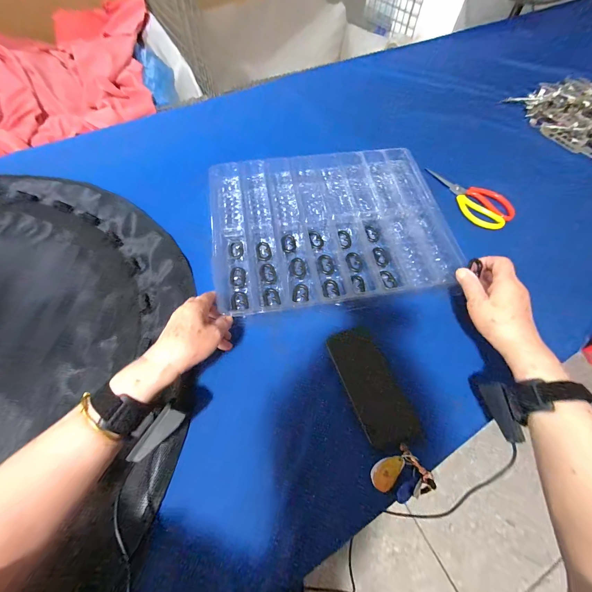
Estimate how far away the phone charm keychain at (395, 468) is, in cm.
34.2
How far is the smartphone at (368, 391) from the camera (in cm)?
40.1
